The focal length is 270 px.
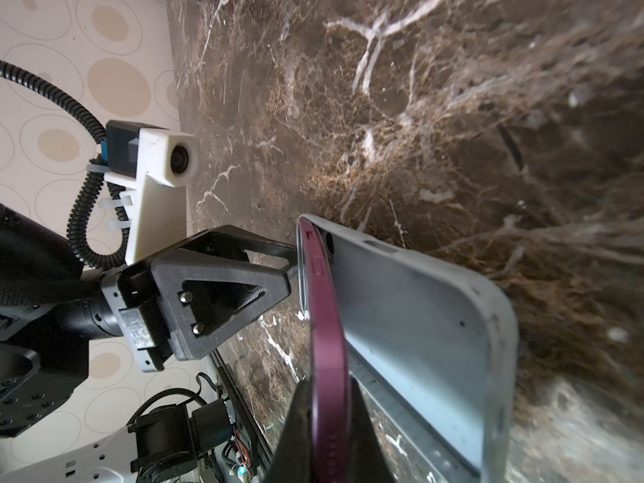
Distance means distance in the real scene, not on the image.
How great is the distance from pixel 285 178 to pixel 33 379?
216 mm

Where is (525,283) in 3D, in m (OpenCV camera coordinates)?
(0.069, 0.013, 0.089)

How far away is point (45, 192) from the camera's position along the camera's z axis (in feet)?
1.776

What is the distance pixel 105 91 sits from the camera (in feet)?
1.855

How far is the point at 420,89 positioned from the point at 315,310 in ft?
0.318

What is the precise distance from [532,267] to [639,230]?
26mm

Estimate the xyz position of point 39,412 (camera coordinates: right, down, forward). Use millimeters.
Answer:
(-208, 118, 208)

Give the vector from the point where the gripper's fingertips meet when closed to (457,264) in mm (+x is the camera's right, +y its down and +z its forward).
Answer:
(53, -41, 14)

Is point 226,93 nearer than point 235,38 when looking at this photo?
No

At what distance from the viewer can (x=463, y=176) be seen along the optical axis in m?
0.102

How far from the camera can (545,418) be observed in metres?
0.090

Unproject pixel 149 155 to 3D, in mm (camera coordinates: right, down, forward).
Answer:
(-104, -49, 167)

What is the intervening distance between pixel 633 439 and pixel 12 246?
0.292 m

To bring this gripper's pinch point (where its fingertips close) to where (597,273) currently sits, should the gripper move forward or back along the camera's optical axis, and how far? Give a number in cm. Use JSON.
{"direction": "back", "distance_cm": 2.1}

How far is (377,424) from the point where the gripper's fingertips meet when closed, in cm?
9.4

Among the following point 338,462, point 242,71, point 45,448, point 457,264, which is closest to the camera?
point 338,462

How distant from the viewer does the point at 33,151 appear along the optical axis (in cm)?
52.3

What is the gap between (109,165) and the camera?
173 millimetres

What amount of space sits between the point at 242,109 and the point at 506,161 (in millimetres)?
263

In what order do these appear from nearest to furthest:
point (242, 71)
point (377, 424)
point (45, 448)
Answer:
point (377, 424) → point (242, 71) → point (45, 448)

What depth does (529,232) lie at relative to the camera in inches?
3.40

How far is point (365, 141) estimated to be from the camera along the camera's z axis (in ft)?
0.466

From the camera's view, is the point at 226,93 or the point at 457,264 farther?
the point at 226,93

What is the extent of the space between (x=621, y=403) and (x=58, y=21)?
83.8 centimetres

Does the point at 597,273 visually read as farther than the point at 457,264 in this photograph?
No

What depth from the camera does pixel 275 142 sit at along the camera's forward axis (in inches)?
9.05

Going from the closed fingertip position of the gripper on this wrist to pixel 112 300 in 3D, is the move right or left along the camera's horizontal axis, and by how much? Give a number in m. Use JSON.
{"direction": "left", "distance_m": 0.123}
